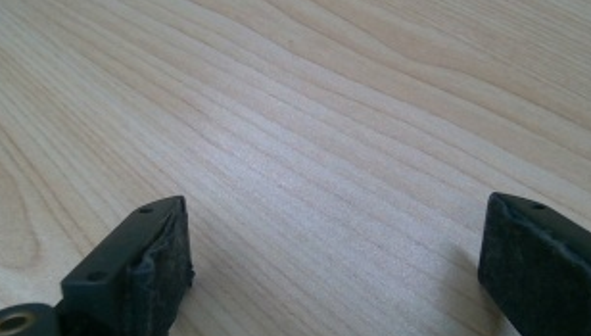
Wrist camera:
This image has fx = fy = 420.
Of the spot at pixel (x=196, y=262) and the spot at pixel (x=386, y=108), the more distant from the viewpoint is the spot at pixel (x=386, y=108).
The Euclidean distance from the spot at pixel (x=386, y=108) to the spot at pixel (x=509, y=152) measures 0.040 m.
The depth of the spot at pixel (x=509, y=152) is 0.126 m.
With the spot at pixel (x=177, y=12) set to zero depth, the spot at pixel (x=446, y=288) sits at -0.057 m.
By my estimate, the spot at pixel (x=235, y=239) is 0.111 m from the camera.
